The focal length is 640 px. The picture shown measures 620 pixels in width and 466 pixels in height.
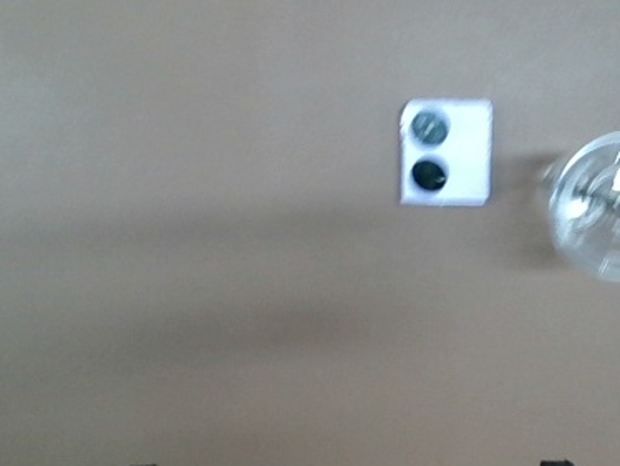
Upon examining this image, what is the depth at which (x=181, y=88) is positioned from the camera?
0.571 metres

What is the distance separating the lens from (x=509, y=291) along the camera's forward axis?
1.809ft

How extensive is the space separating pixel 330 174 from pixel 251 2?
0.159 m

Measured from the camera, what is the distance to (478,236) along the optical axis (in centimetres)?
54.9

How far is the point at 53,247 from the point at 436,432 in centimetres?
38.6

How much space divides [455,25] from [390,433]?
0.368 metres

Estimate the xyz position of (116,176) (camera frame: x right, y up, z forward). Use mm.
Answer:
(-168, 50, 592)

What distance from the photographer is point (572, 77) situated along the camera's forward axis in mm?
516

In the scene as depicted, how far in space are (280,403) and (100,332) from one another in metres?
0.178

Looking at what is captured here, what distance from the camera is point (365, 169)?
556 millimetres

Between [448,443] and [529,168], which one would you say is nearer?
[529,168]

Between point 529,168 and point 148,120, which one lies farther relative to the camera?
point 148,120

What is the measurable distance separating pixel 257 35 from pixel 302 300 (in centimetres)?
23.3

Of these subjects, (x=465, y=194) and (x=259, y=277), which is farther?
(x=259, y=277)

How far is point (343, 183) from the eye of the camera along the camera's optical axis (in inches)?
22.08

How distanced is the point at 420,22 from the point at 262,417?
14.97 inches

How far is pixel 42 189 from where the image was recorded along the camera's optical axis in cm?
60.4

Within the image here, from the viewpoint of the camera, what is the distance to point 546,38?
20.30 inches

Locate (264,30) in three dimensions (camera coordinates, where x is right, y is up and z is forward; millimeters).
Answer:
(-37, 171, 552)

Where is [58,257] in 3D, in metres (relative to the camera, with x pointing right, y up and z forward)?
(-0.224, -0.023, 0.611)

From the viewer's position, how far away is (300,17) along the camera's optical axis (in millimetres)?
546
